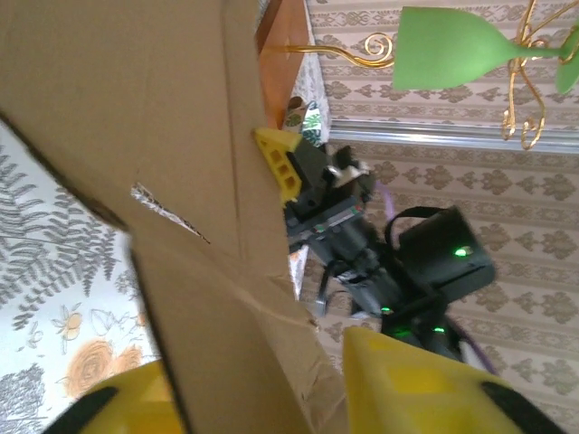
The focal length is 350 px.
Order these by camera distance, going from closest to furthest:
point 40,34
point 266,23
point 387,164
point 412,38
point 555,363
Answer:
point 40,34
point 412,38
point 266,23
point 555,363
point 387,164

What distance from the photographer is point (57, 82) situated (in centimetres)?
17.8

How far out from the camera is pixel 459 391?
6.1 cm

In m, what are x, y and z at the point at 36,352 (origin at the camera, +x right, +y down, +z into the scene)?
(-0.148, 0.078, 0.202)

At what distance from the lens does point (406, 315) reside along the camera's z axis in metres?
0.31

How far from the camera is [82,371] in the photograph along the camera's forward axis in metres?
0.24

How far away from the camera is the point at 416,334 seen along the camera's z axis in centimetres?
30.0

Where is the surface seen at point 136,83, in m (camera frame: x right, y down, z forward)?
(-0.096, -0.082, 0.215)

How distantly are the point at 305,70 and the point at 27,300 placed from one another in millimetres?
594

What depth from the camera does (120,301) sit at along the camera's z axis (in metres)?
0.26

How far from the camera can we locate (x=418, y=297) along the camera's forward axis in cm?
31.0

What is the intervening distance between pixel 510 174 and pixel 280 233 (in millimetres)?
804

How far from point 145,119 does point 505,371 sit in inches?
32.62

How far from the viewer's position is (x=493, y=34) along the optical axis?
0.34m

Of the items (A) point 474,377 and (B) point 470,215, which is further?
(B) point 470,215

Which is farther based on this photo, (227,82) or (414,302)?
(414,302)

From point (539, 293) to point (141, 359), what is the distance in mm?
812
